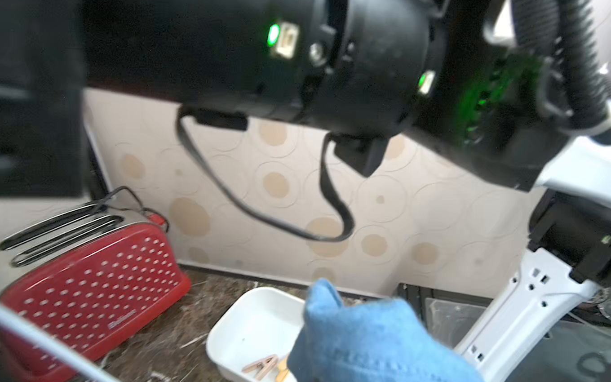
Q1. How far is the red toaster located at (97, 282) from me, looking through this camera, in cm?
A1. The depth is 52.1 centimetres.

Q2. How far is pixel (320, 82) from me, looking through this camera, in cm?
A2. The depth is 9.1 centimetres.

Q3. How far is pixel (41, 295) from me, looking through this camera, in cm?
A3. The depth is 47.1 centimetres.

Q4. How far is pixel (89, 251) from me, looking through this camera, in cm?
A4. The depth is 51.3 centimetres.

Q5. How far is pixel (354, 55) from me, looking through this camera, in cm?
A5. The depth is 9.1 centimetres.

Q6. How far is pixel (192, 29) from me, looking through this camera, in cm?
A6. The depth is 7.0 centimetres.

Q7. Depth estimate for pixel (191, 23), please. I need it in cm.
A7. Roughly 7.0 centimetres.

